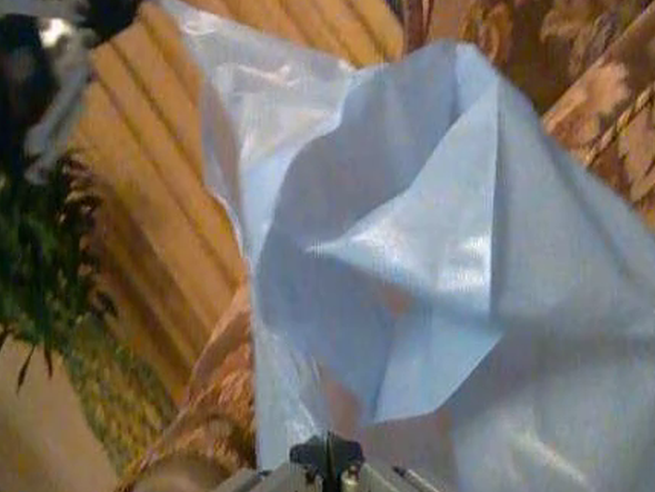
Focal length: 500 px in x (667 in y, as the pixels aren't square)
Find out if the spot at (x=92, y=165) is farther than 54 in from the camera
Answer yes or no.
Yes.
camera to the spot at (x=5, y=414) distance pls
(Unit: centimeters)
204.7
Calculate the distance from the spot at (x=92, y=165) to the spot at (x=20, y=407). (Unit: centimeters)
93.1
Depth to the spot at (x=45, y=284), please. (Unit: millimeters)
1862
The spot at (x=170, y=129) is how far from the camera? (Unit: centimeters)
237.1
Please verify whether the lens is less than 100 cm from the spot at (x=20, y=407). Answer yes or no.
No.
